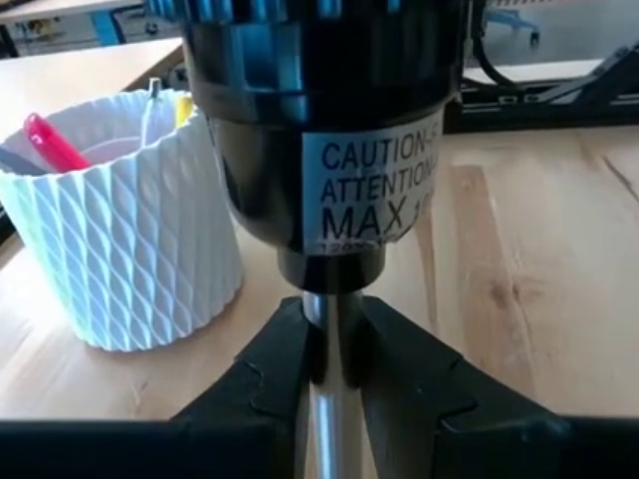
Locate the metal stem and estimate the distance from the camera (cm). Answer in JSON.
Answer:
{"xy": [324, 330], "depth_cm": 9.1}

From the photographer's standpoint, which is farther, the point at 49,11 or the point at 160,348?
the point at 49,11

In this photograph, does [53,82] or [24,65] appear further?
[24,65]

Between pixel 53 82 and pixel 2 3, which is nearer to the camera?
pixel 53 82

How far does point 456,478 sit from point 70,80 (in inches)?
39.72

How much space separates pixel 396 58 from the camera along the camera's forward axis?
6.2 centimetres

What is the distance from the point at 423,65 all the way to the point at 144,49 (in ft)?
3.510

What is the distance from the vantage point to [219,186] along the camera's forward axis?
0.936 feet

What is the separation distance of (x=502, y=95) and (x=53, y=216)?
0.402 m

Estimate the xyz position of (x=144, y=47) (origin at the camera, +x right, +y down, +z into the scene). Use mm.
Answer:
(-369, -404, 1005)

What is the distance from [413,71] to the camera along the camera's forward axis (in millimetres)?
64

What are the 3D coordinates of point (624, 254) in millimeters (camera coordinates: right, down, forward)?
(185, 9, 306)

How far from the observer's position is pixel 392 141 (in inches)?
2.69

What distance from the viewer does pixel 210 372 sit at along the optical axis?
0.271m

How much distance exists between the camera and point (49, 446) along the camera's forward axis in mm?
33

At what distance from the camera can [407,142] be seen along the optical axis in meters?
0.070

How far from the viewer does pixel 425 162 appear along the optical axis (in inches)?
2.95

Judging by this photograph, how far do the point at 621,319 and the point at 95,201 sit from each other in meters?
0.276

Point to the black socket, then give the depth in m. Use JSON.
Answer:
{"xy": [322, 126], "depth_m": 0.065}
